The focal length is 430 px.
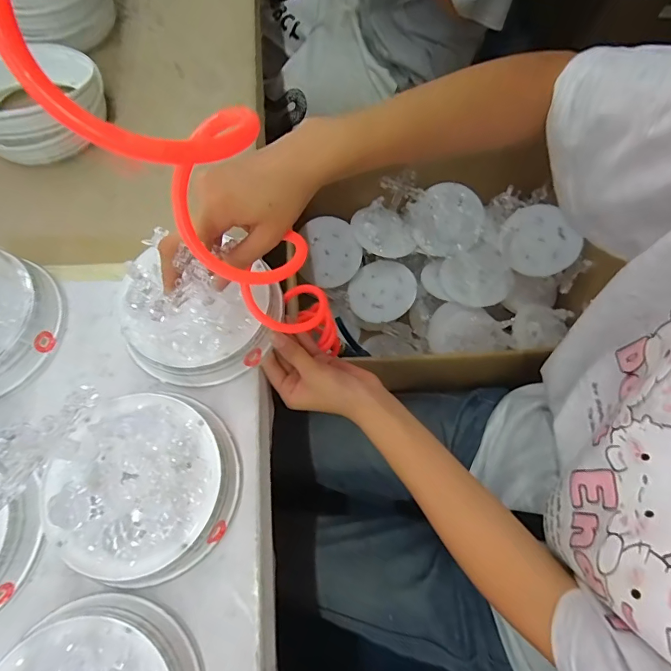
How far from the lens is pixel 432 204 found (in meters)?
0.799

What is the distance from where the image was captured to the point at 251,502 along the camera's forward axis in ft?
1.206

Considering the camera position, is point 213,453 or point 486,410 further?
point 486,410

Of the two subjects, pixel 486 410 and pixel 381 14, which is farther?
pixel 381 14

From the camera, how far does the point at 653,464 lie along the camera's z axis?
0.275 metres

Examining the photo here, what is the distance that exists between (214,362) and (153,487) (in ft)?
0.355

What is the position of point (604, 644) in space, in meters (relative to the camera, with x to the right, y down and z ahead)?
(0.167, 0.191, 0.269)

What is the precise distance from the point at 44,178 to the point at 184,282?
0.324m

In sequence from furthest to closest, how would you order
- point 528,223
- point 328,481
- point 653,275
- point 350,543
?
point 528,223 → point 328,481 → point 350,543 → point 653,275

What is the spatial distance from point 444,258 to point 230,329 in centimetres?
54.2

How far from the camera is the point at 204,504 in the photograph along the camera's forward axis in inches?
13.19

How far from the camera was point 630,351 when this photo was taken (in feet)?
1.170

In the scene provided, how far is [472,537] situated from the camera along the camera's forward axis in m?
0.357

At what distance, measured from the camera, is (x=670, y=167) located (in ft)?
0.868

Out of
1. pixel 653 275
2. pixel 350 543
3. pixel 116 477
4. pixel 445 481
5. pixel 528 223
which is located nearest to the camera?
pixel 653 275

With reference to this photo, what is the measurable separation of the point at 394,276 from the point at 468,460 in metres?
0.410

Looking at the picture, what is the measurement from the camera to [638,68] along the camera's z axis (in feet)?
0.921

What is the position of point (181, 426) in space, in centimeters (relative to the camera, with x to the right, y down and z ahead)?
(-12.5, 7.4, 35.4)

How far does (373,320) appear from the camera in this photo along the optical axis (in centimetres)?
81.2

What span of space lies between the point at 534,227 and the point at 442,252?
162 millimetres

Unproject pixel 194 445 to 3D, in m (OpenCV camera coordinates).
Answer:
(-0.113, 0.089, 0.349)

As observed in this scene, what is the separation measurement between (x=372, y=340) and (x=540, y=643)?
63.3 centimetres

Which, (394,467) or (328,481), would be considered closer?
(394,467)
